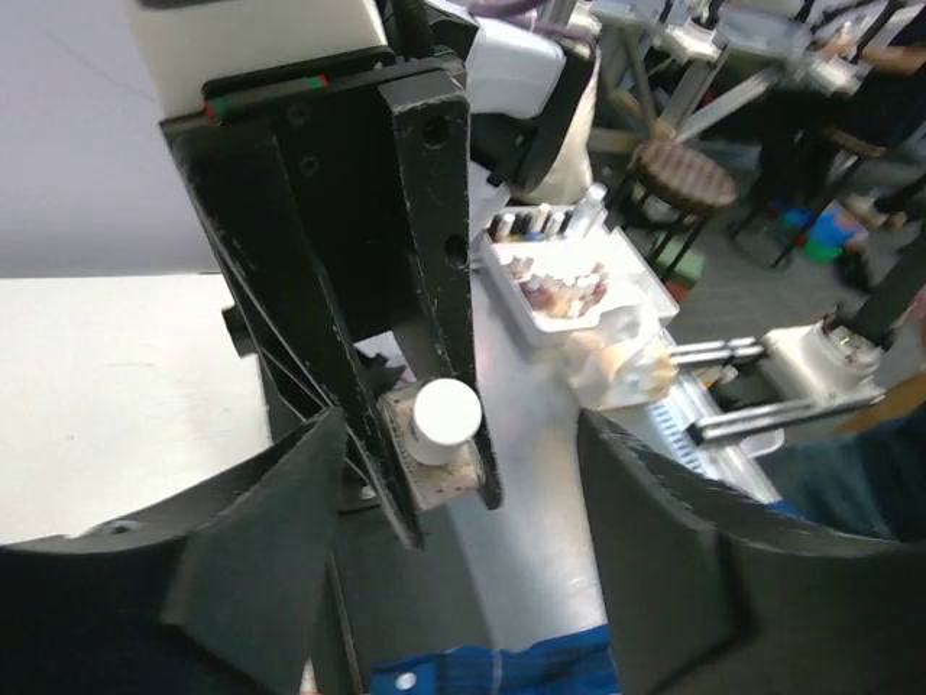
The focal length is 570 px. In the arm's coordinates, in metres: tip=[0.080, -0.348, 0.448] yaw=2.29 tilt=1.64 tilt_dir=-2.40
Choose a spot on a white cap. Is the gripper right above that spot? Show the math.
White cap: at (444, 413)
Going straight down, the gripper lands at: (459, 421)
Error right in the picture ~ -0.006 m
Error up in the picture ~ -0.007 m
Picture right, in the arm's axes = (cos(yaw), sin(yaw)) = (cos(2.29), sin(2.29)) = (-0.659, 0.752)
Picture up, in the arm's axes = (-sin(yaw), cos(yaw)) = (-0.752, -0.659)
Move = error right * picture right + error up * picture up = -0.006 * (-0.659, 0.752) + (-0.007) * (-0.752, -0.659) = (0.009, 0.000) m
Goal = tip + move = (0.080, -0.348) + (0.009, 0.000) = (0.089, -0.348) m
Length of the move = sqrt(0.009**2 + 0.000**2) = 0.009 m
Lined up (within 0.02 m)? 0.009 < 0.02, so yes
